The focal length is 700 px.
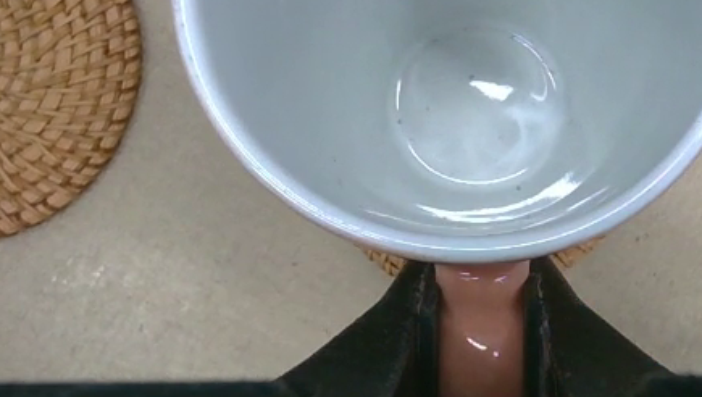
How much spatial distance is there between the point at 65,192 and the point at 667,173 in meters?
0.185

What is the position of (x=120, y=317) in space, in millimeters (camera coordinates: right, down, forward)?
(-68, 36, 228)

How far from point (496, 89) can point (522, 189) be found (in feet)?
0.080

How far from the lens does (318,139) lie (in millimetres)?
124

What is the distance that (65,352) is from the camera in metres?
0.231

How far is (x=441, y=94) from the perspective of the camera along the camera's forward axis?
0.163 metres

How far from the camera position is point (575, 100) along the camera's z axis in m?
0.147

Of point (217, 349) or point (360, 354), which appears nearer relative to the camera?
point (360, 354)

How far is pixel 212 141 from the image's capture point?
0.729 feet

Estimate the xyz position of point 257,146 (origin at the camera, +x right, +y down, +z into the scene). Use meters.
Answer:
(-0.012, -0.007, 0.097)

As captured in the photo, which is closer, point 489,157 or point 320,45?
point 320,45

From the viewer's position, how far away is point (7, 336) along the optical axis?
23.3cm

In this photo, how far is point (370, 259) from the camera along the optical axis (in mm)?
218

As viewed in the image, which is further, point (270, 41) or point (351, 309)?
point (351, 309)

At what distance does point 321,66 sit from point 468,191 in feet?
0.164

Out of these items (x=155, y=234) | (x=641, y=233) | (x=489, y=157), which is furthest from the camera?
(x=155, y=234)

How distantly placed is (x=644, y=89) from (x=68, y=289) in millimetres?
182

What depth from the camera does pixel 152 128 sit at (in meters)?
0.224

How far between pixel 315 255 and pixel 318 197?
127 mm

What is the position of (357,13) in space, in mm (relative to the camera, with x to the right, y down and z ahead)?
(2, -36, 139)

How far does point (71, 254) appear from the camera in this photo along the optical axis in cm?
22.9

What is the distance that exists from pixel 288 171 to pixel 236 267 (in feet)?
0.432

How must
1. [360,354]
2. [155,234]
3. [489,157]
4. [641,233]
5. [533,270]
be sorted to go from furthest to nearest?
[155,234] → [641,233] → [489,157] → [533,270] → [360,354]
